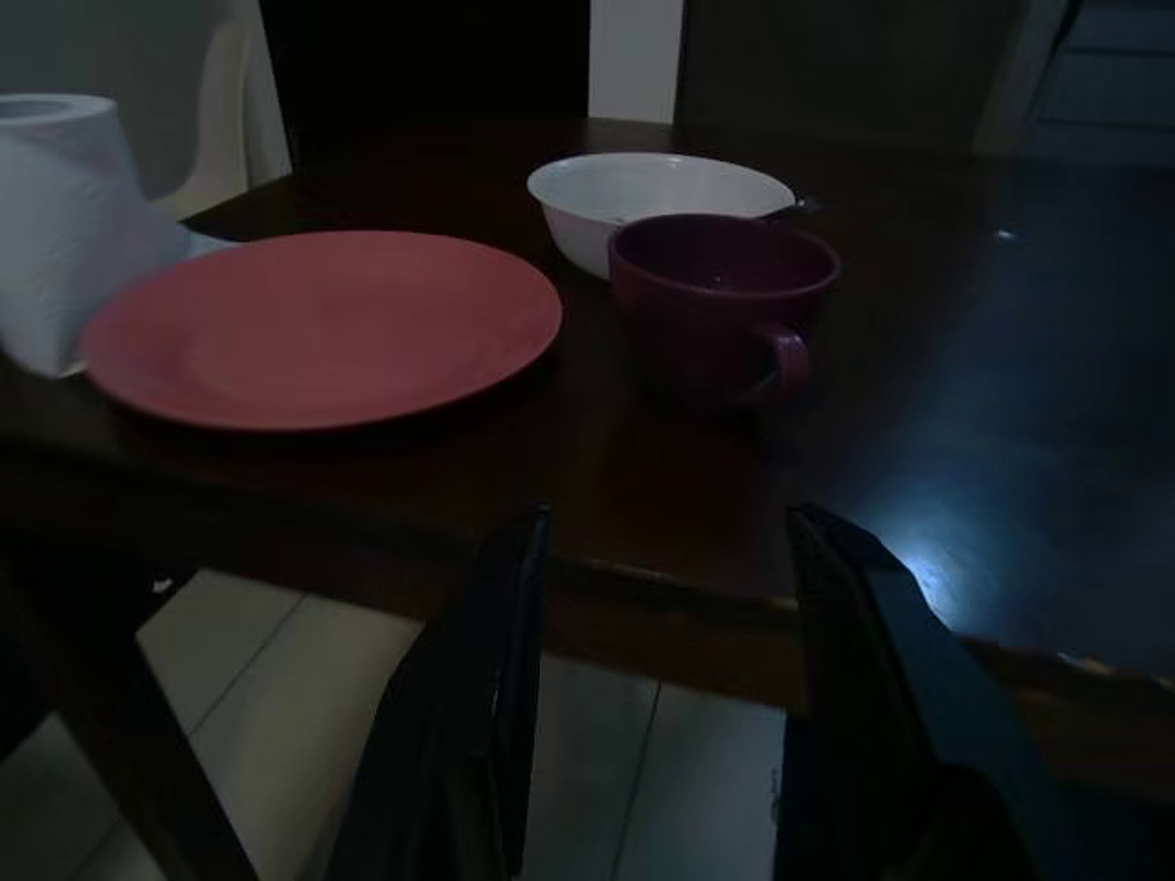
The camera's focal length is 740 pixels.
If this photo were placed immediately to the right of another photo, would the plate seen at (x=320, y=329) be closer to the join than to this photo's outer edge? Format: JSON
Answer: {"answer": "yes"}
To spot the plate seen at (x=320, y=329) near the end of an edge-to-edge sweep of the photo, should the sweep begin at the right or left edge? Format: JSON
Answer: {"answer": "right"}
